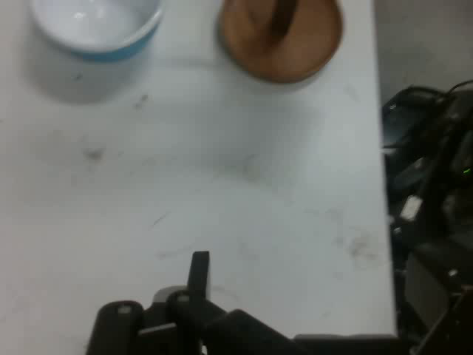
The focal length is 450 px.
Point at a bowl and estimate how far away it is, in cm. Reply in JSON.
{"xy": [96, 29], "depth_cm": 54.3}
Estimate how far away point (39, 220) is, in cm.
48.5
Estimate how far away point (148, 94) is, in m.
0.531
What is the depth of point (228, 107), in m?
0.531
